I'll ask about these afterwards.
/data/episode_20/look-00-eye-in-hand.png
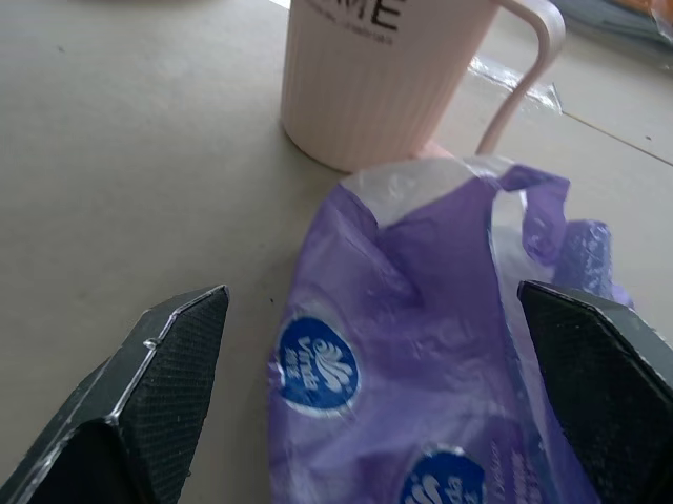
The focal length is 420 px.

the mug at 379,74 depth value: 152 millimeters
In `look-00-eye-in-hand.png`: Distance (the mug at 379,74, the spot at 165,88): 117 millimeters
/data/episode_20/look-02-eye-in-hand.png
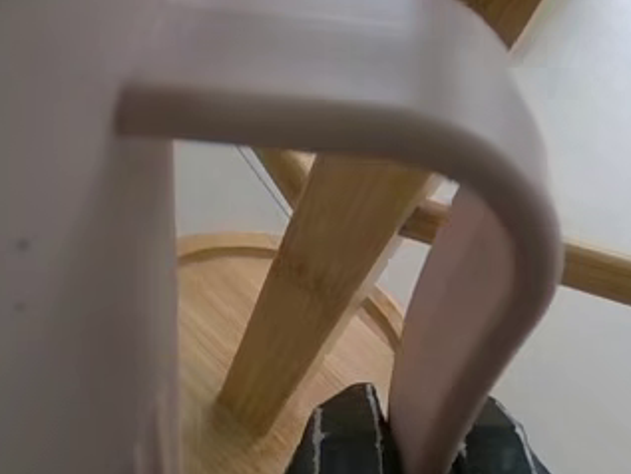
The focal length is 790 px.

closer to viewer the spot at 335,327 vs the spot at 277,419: the spot at 335,327
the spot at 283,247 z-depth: 160 millimeters
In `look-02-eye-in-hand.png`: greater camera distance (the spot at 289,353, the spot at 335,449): the spot at 289,353
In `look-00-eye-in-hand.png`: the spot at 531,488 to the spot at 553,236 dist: 63 millimeters
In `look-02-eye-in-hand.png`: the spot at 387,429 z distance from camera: 78 millimeters
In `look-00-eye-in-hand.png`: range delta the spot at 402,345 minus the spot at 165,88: -86 millimeters
